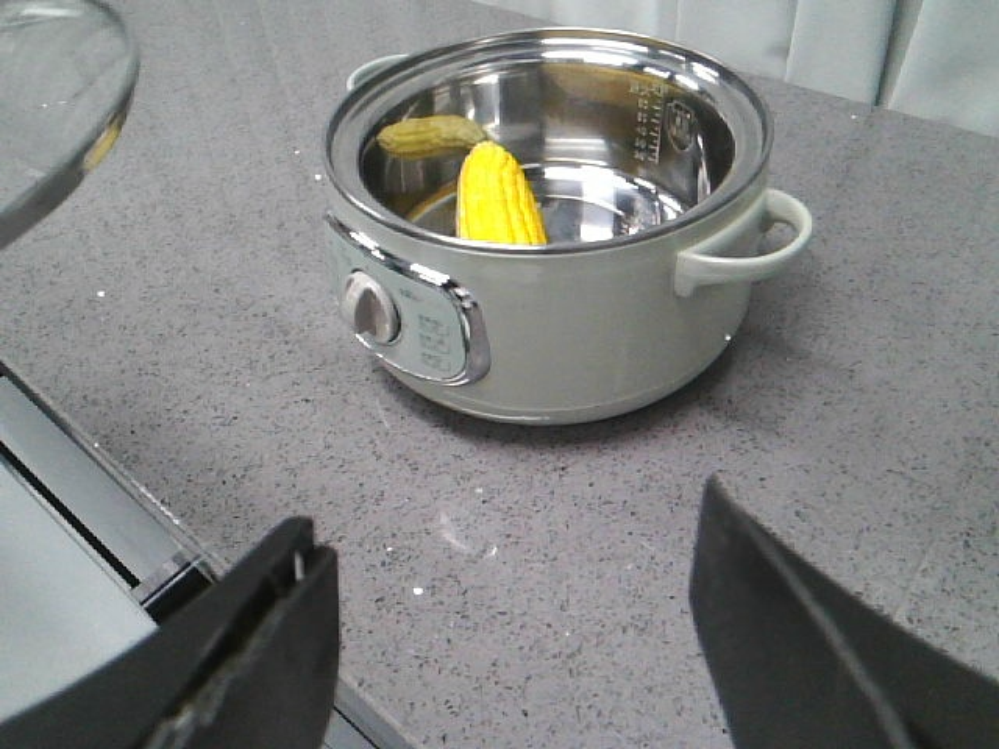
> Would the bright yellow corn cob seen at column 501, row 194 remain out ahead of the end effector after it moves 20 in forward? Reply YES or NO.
NO
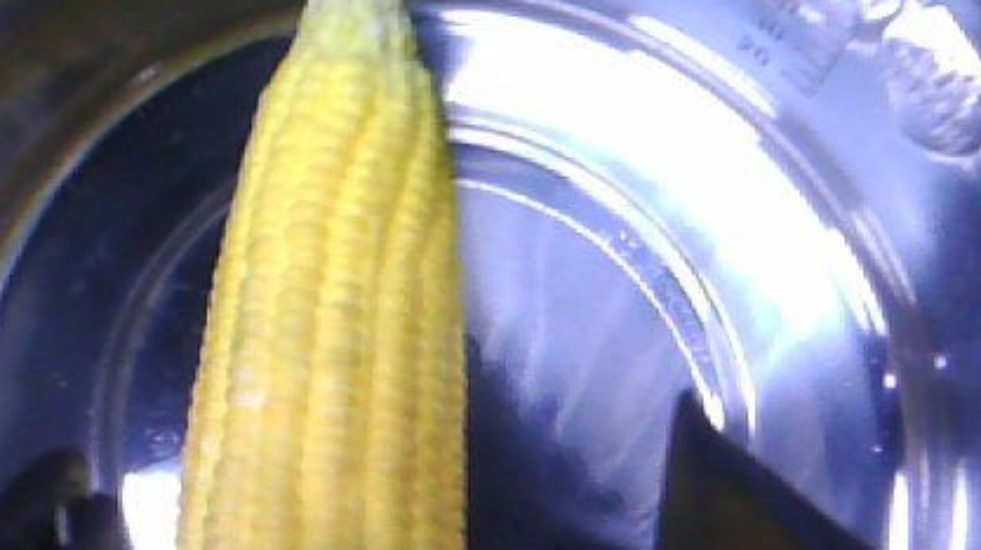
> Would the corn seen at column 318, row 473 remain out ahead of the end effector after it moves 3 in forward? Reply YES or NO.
NO
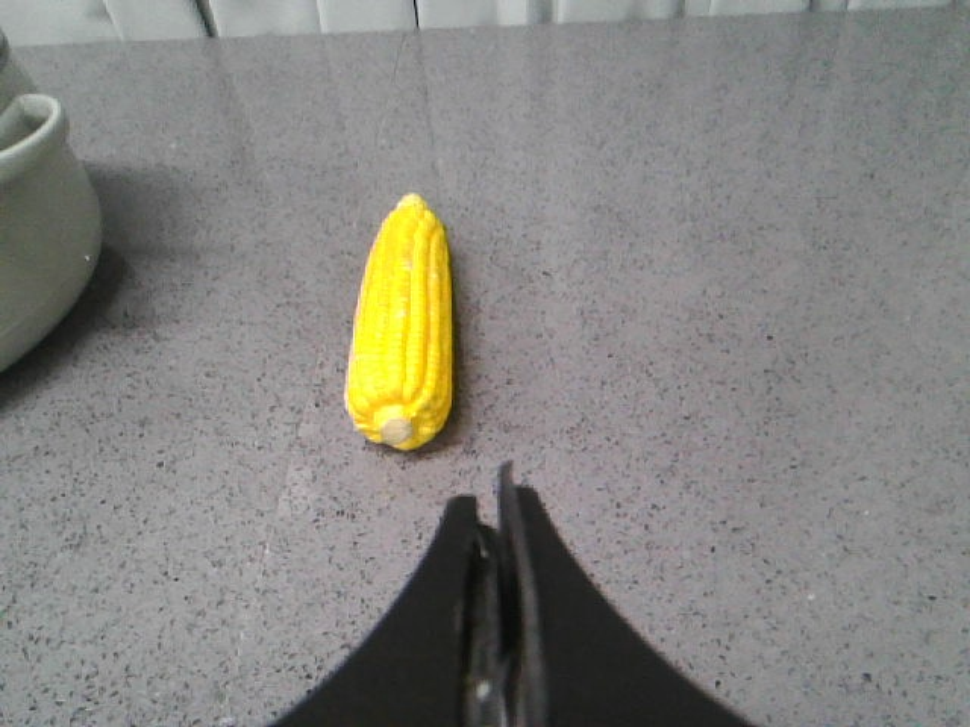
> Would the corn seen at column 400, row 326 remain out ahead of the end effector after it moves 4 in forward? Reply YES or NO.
YES
